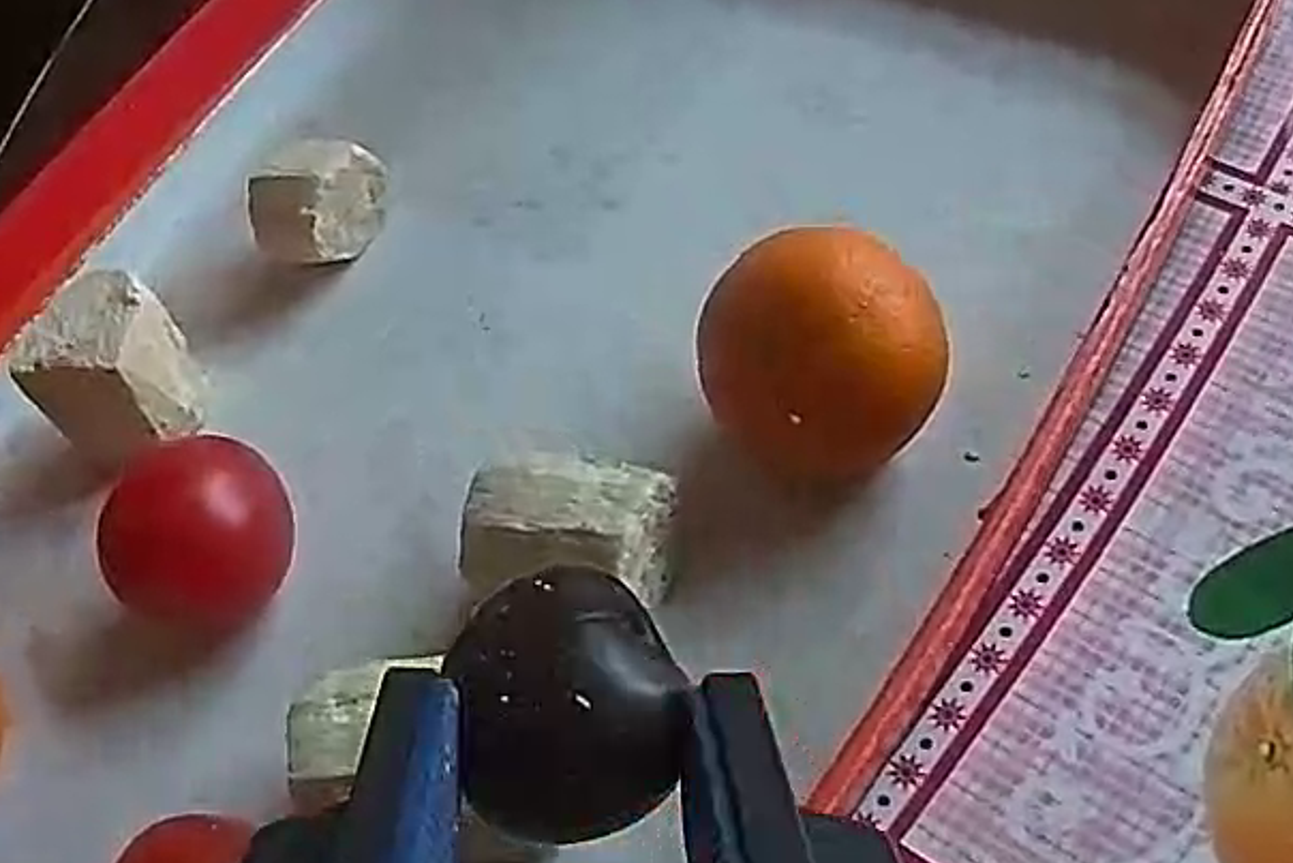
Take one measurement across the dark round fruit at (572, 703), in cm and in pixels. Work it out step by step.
Physical span ≈ 2.8 cm
Endpoints: (550, 568), (595, 841)
Span in pixels = √((595 - 550)² + (841 - 568)²) = 277 px
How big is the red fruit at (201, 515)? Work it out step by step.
Physical span ≈ 3.1 cm
Endpoints: (165, 626), (228, 437)
Span in pixels = √((228 - 165)² + (626 - 437)²) = 199 px
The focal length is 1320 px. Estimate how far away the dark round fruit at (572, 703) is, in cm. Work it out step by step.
Depth = focal length × physical span / span in pixels = 1320 × 2.8 / 277 = 13.3 cm
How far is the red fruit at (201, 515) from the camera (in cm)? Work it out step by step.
Depth = focal length × physical span / span in pixels = 1320 × 3.1 / 199 = 20.6 cm
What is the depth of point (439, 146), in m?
0.266
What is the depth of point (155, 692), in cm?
20.9
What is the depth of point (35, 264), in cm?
26.7
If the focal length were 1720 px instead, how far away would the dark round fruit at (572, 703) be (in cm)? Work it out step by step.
Depth = focal length × physical span / span in pixels = 1720 × 2.8 / 277 = 17.4 cm
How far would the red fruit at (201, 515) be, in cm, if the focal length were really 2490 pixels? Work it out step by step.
Depth = focal length × physical span / span in pixels = 2490 × 3.1 / 199 = 38.8 cm
